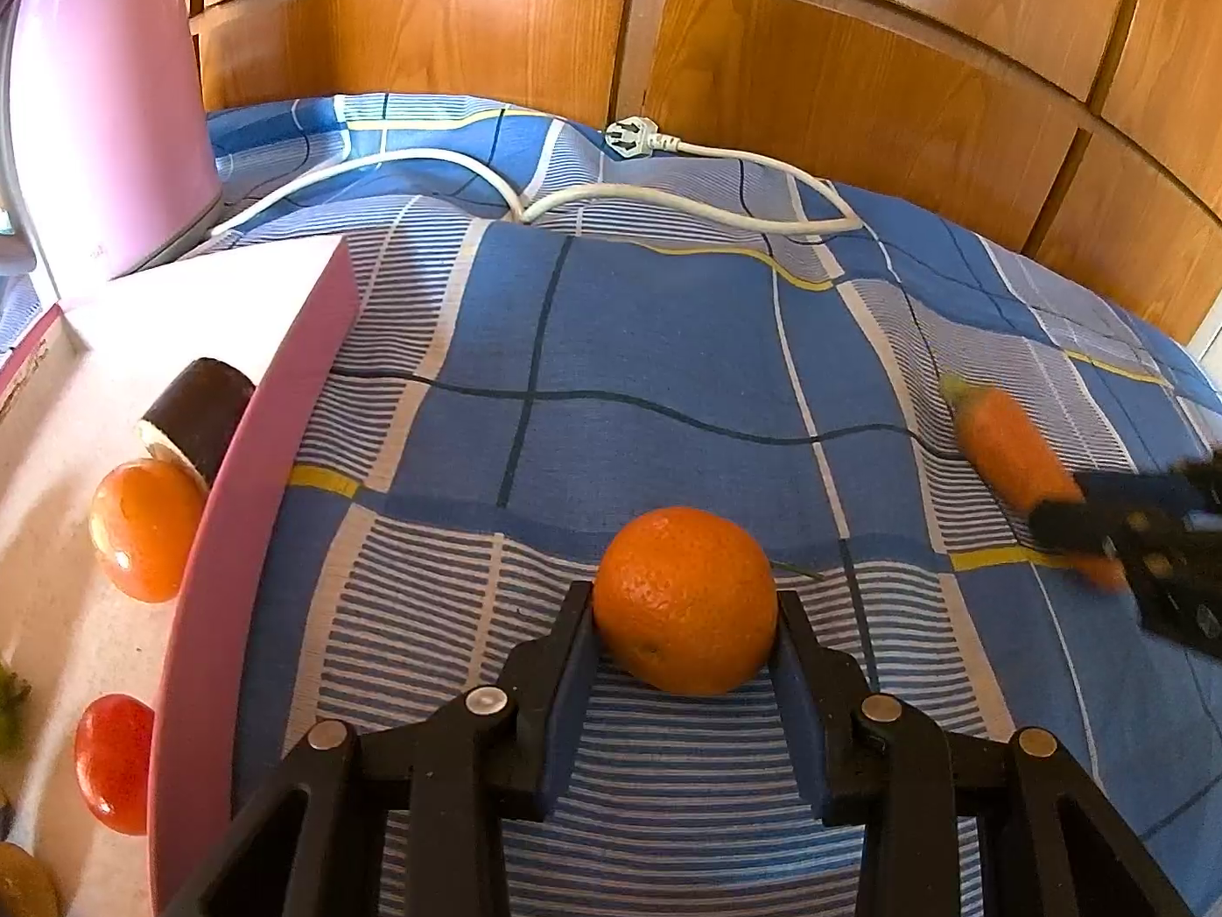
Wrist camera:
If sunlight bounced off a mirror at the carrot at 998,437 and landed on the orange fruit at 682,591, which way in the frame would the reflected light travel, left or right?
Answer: left
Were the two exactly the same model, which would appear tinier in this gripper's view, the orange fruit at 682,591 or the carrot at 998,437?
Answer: the carrot
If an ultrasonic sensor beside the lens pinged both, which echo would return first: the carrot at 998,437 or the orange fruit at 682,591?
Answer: the orange fruit
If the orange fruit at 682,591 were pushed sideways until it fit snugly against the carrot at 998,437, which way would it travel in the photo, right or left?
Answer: right
